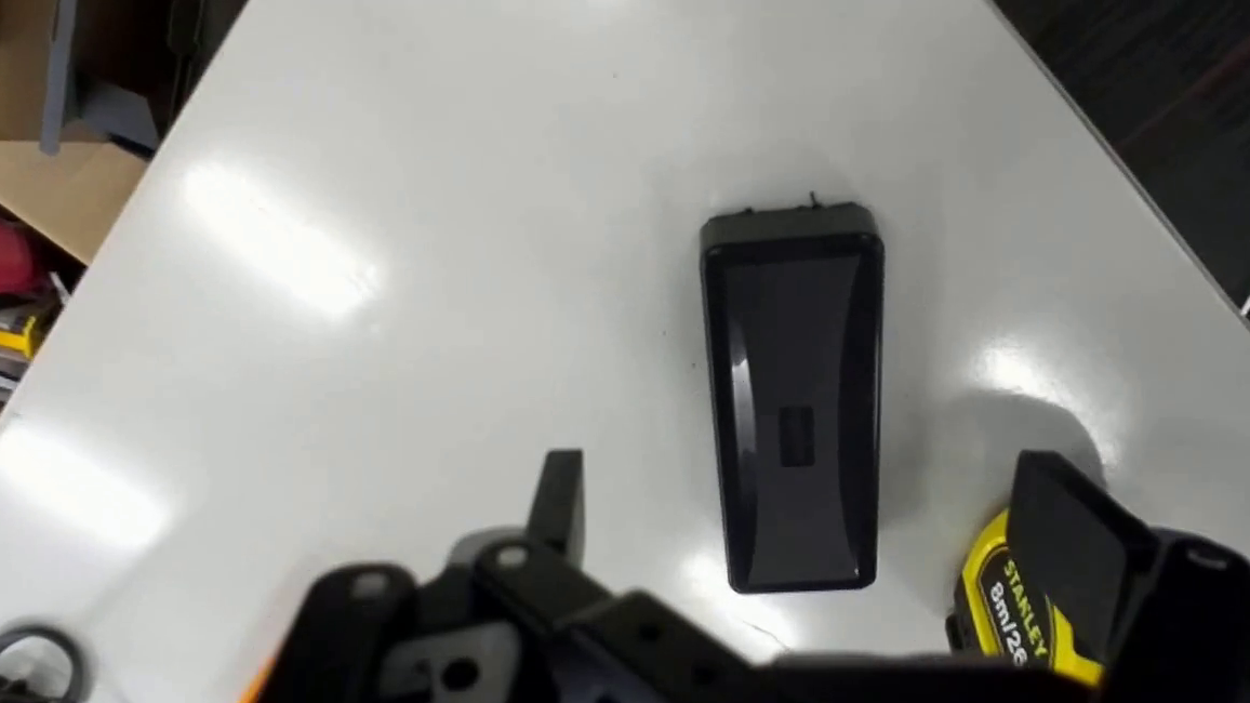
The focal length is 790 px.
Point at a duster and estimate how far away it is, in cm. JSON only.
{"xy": [796, 401], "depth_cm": 22.9}
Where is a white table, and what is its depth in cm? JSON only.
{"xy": [434, 272], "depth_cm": 24.7}
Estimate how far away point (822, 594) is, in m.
0.30
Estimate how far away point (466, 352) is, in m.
0.26
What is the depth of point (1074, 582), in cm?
13.6
